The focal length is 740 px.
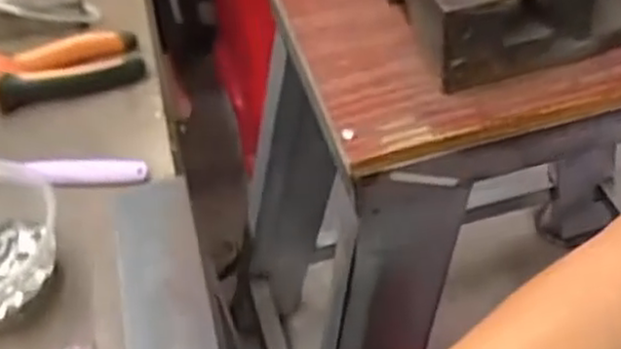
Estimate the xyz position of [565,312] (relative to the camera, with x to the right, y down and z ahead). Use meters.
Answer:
(0.127, 0.069, 0.354)

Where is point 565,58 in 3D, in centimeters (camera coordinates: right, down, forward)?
(21.0, -9.5, 59.0)

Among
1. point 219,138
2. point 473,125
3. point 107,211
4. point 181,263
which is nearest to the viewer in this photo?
point 181,263

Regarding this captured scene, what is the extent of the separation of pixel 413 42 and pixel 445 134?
104 millimetres

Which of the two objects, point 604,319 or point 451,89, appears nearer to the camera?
point 604,319

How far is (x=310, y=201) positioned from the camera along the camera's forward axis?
1.071 meters

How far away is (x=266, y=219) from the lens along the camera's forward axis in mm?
1049

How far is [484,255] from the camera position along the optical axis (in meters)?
1.232

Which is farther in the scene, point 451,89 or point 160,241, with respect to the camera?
point 451,89

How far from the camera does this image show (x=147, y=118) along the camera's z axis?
21.80 inches

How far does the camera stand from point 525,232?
124.6 cm

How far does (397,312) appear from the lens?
27.19 inches

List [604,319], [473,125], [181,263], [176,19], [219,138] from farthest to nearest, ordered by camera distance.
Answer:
[176,19]
[219,138]
[473,125]
[181,263]
[604,319]

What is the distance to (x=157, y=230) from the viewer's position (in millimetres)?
460

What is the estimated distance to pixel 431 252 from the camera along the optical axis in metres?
0.655

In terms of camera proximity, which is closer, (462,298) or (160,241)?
(160,241)

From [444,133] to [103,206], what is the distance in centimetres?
25.0

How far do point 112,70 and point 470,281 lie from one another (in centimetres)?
85.3

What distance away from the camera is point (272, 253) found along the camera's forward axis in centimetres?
109.5

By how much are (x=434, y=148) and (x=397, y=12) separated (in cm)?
16.8

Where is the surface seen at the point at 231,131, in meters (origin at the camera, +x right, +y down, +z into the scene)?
(-0.157, -0.087, 1.532)

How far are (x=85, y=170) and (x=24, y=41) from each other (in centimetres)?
18.7

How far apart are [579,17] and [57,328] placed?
437 millimetres
